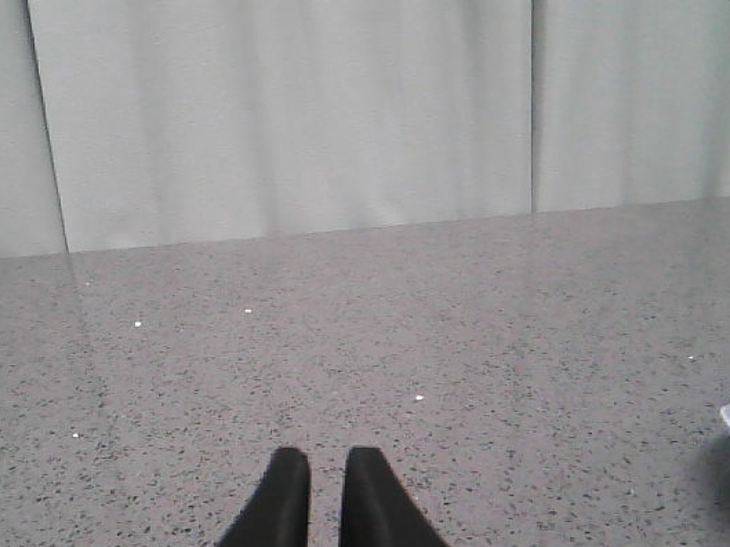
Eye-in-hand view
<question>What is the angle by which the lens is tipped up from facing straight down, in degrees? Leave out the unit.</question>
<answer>71</answer>
